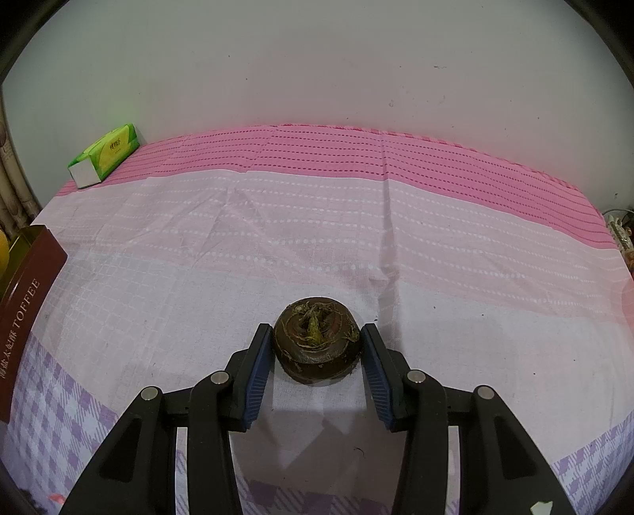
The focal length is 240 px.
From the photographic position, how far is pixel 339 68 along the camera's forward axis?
0.770 feet

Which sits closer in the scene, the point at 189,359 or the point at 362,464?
the point at 362,464

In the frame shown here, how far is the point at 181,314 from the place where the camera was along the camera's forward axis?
126 mm

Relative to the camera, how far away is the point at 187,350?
0.112m

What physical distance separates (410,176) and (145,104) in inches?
17.43

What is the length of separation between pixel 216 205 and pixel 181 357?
130 mm

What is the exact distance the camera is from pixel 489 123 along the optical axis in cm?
23.8

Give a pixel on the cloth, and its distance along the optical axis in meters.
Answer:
(317, 222), 0.172 meters

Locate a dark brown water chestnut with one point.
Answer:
(317,341)

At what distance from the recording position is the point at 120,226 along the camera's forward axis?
18.3cm

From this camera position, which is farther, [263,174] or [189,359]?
[263,174]

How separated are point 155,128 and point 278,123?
238 millimetres

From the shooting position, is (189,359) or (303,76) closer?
(189,359)

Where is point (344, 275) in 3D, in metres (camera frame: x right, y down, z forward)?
(0.017, 0.004, 0.141)

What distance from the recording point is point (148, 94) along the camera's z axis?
0.263 m

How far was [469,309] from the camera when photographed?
0.407 feet

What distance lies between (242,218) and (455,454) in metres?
0.202

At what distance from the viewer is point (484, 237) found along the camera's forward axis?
166 millimetres

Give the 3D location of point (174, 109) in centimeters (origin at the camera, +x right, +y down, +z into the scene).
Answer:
(-23.3, -26.3, 29.0)
